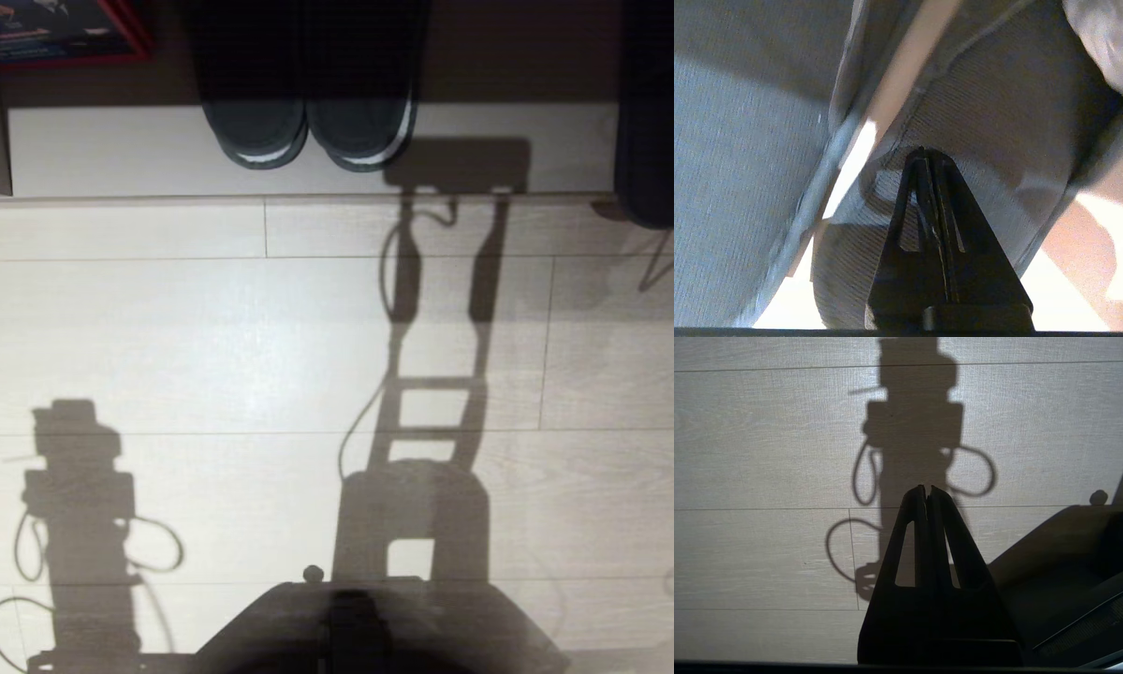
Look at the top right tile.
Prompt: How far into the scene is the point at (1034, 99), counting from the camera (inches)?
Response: about 5.2 in

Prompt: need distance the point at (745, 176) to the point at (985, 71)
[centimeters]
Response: about 10.9 cm

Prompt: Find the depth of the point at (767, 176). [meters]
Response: about 0.126 m

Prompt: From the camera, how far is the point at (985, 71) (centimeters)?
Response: about 12.6 cm

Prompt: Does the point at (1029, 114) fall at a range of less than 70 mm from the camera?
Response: no

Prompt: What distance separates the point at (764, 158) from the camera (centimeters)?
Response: about 12.5 cm

